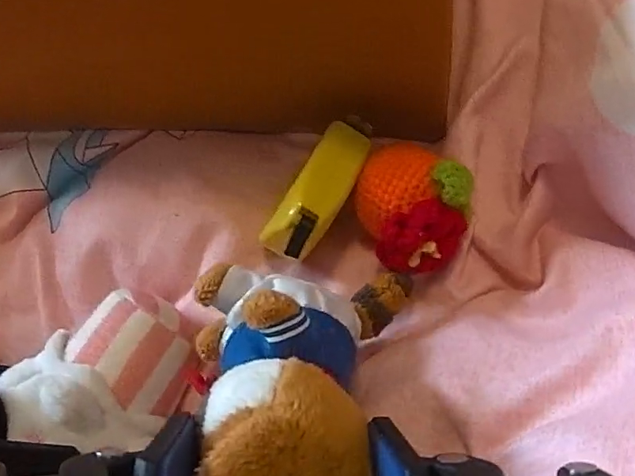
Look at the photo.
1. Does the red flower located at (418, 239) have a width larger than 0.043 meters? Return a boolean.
false
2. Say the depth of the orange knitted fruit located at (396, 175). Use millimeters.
223 millimeters
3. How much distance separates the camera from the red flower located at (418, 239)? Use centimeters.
21.9 centimeters
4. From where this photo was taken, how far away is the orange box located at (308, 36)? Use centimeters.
20.5 centimeters
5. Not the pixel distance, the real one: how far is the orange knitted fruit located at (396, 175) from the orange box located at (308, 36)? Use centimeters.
6.3 centimeters
